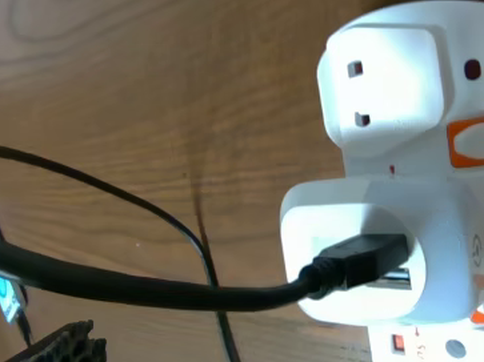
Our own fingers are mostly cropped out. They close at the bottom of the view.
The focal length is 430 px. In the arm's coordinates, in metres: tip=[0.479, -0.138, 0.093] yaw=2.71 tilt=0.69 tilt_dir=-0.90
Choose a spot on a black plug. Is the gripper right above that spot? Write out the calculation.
Black plug: pixel (355, 261)
Where the gripper would land: (381, 287)
Offset right in the image ≈ 0.005 m, ignoring height (the point only appears left of the landing spot because of the viewpoint)
Offset up in the image ≈ 0.016 m
Image right, in the arm's axes = (cos(yaw), sin(yaw)) = (cos(2.71), sin(2.71)) = (-0.908, 0.418)
Image up, in the arm's axes = (-sin(yaw), cos(yaw)) = (-0.418, -0.908)
Move = offset right × image right + offset up × image up = 0.005 × (-0.908, 0.418) + 0.016 × (-0.418, -0.908) = (-0.011, -0.012) m
New position = tip + move = (0.479, -0.138) + (-0.011, -0.012) = (0.468, -0.150) m
Length of the move = √((-0.011)² + (-0.012)²) = 0.016 m
Lined up (within 0.02 m)? 0.016 < 0.02, so yes
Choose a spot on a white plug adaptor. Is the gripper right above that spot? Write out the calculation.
White plug adaptor: pixel (338, 209)
Where the gripper would land: (381, 287)
Offset right in the image ≈ -0.016 m
Offset up in the image ≈ 0.022 m
Image right, in the arm's axes = (cos(yaw), sin(yaw)) = (cos(2.71), sin(2.71)) = (-0.908, 0.418)
Image up, in the arm's axes = (-sin(yaw), cos(yaw)) = (-0.418, -0.908)
Move = offset right × image right + offset up × image up = -0.016 × (-0.908, 0.418) + 0.022 × (-0.418, -0.908) = (0.005, -0.027) m
New position = tip + move = (0.479, -0.138) + (0.005, -0.027) = (0.484, -0.165) m
Length of the move = √(0.005² + (-0.027)²) = 0.027 m
Lined up (within 0.02 m)? 0.027 ≥ 0.02, so no
